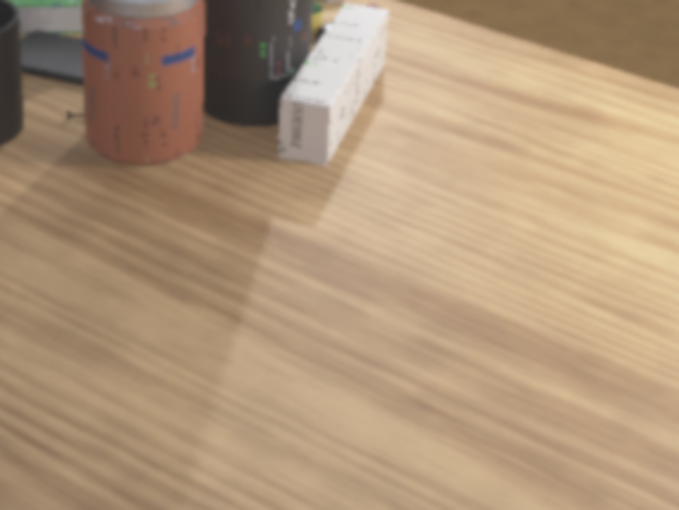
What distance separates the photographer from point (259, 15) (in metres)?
1.135

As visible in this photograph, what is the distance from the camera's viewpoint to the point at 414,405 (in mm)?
915

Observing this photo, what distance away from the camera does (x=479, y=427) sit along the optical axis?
903mm

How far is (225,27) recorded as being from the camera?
114.6 centimetres
